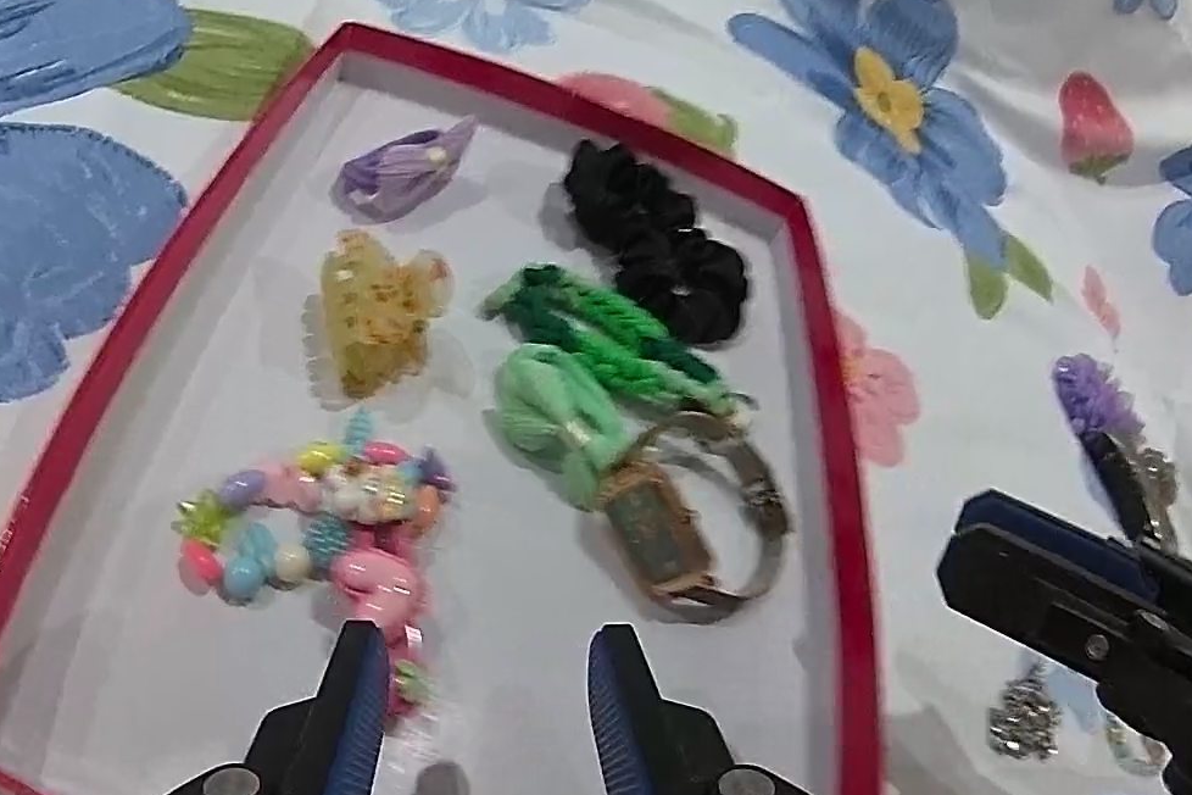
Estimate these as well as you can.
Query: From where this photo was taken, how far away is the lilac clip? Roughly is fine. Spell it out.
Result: Two hundred thirty-four millimetres.
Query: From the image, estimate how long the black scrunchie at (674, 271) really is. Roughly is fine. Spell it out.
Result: Eighty-two millimetres.
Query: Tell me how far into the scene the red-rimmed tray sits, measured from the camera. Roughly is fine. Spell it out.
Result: One hundred forty millimetres.
